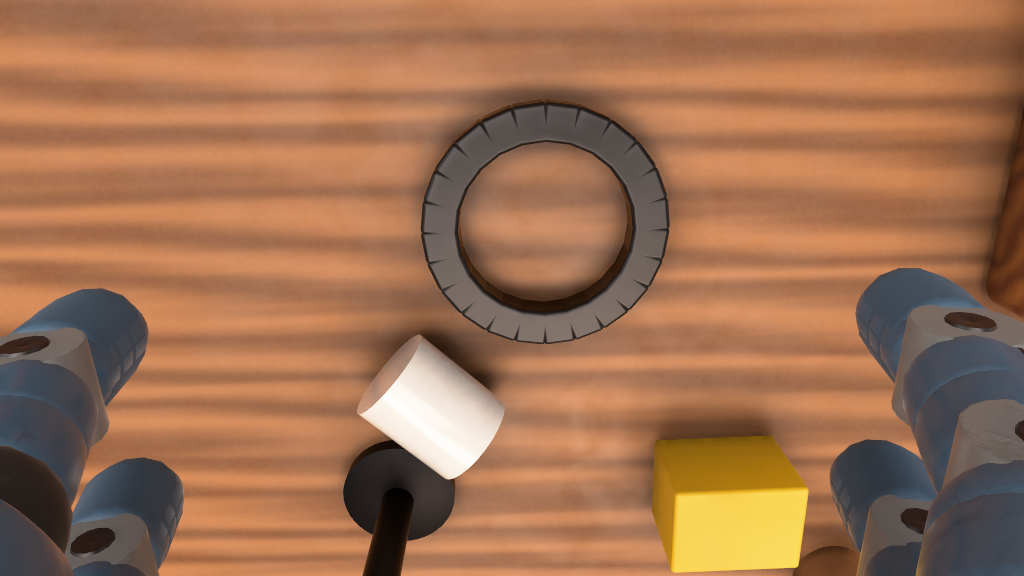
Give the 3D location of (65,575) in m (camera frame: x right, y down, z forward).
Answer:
(-0.042, 0.027, 0.063)

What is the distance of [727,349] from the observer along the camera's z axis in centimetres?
32.6

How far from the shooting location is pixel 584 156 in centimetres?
29.3

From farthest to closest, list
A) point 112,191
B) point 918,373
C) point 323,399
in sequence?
point 323,399, point 112,191, point 918,373

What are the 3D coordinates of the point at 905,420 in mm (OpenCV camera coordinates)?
(61, 21, 106)

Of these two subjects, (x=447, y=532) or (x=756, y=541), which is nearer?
(x=756, y=541)

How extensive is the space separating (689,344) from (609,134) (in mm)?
112

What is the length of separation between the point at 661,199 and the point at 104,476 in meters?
0.22

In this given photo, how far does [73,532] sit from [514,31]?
9.00 inches

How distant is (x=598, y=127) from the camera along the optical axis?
0.27 meters

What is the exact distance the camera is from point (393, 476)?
0.33 m

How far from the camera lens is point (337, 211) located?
299 millimetres

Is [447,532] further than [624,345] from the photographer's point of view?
Yes

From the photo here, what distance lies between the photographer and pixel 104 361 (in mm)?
110

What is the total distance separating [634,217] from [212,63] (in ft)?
0.61

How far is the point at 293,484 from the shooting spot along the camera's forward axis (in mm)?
348

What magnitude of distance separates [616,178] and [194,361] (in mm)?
215

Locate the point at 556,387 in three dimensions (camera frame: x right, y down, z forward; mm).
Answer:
(22, 49, 331)

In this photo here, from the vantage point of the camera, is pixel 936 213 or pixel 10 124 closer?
pixel 10 124

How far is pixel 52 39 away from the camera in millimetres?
273

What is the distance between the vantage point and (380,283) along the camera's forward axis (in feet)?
1.02

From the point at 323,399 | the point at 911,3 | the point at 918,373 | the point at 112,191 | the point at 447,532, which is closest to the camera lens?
the point at 918,373

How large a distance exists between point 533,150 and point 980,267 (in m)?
0.21
